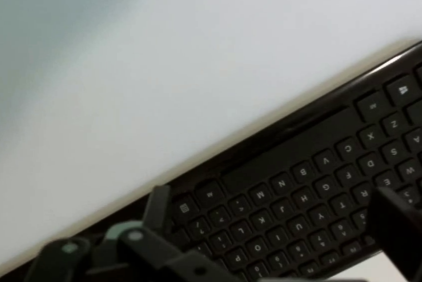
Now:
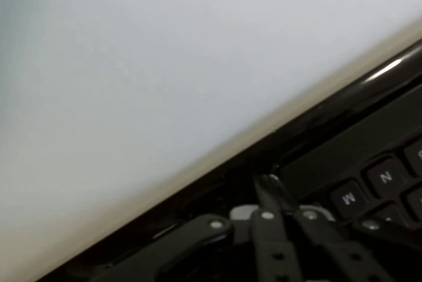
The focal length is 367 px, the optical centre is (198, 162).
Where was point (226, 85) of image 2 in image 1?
[193, 125]
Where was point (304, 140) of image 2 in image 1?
[235, 161]
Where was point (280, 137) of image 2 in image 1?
[222, 158]
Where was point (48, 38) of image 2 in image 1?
[88, 93]
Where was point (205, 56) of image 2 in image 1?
[181, 108]
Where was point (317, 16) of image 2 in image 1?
[247, 88]
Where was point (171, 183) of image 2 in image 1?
[159, 181]
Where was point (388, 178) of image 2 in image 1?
[282, 184]
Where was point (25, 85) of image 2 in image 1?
[73, 120]
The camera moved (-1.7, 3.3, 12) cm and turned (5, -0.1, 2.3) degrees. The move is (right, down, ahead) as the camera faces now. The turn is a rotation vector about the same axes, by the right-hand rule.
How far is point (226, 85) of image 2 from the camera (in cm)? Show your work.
In image 1: (193, 125)
Lens distortion: small
Without the rotation = (193, 125) rotated by (-5, 0.1, -2.3) degrees = (193, 157)
Parallax in y = 157 − 85 = 72 px
Pixels from centre = 157 − 162 = -5 px
Depth = (focal length × move down − pixels from centre × move ahead) ÷ parallax = (367 × 3.3 − (-5) × 12) ÷ 72 = (1211.1 − (-60)) ÷ 72 = 1271.1 ÷ 72 = 17.7 cm
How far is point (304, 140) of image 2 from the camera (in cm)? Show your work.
In image 1: (235, 161)
Lens distortion: small
Without the rotation = (235, 161) rotated by (-5, 0.1, -2.3) degrees = (236, 192)
Parallax in x = 236 − 304 = -68 px
Pixels from centre = 236 − 198 = 38 px
Depth = (focal length × move right − pixels from centre × move ahead) ÷ parallax = (367 × (-1.7) − 38 × 12) ÷ (-68) = (-623.9 − 456) ÷ (-68) = -1079.9 ÷ (-68) = 15.9 cm
